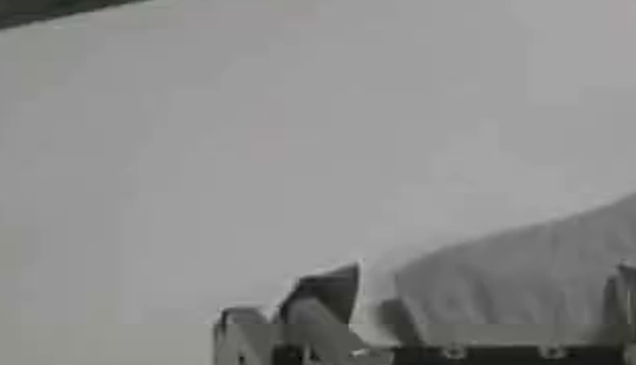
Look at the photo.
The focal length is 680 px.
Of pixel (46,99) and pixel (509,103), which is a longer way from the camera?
Pixel (46,99)
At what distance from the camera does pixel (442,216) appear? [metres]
0.261 m
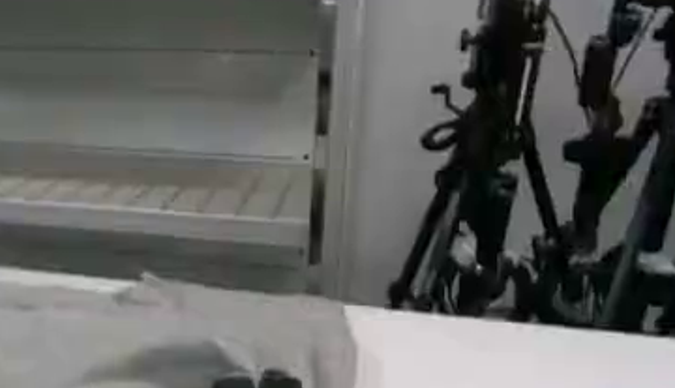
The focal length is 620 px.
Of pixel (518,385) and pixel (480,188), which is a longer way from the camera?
Pixel (480,188)
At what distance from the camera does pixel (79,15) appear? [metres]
1.238 m
